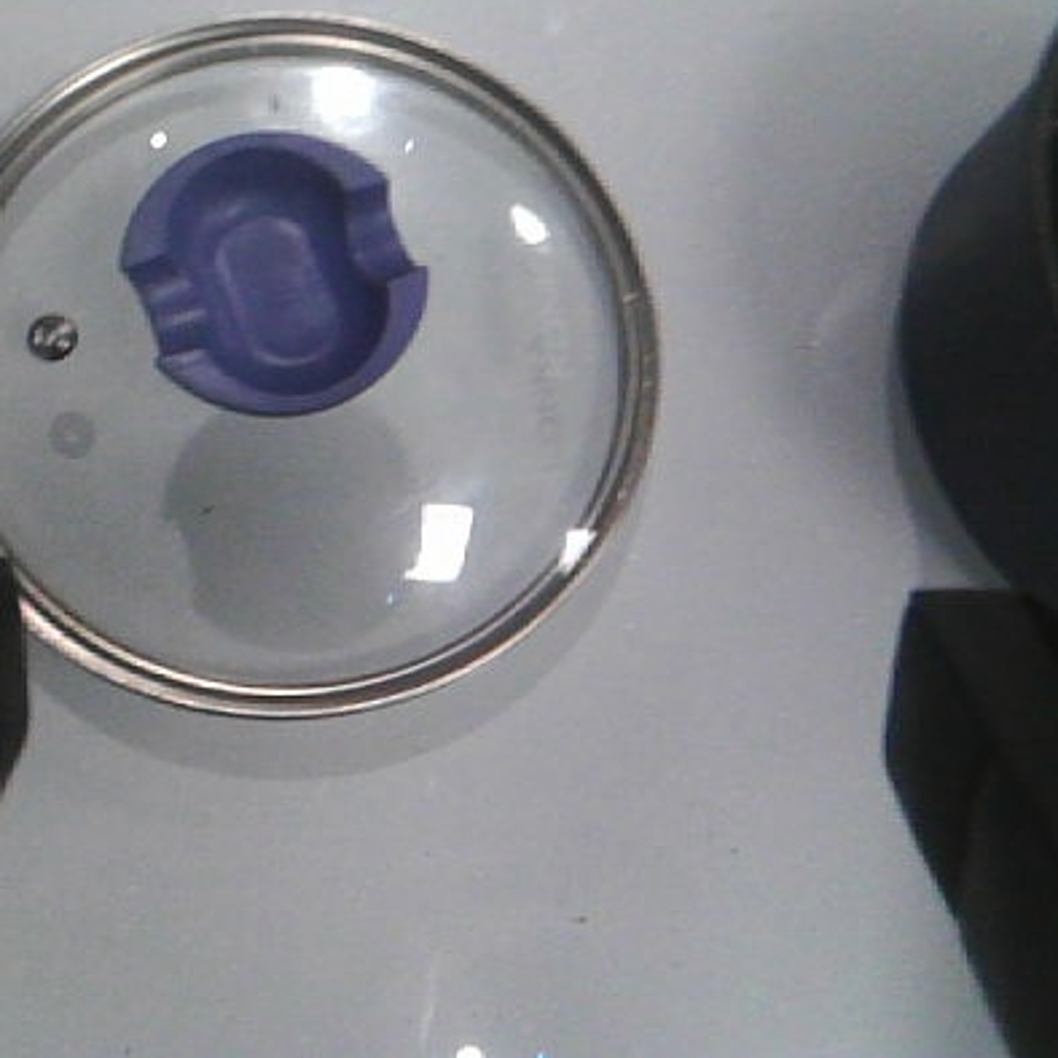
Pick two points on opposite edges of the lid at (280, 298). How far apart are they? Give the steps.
Physical size ≈ 17.2 cm
Opposite edges: (280, 20), (280, 712)
Apparent size = 712 − 20 = 692 px
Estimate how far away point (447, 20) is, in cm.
34.8
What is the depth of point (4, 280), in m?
0.32
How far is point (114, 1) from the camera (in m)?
0.34
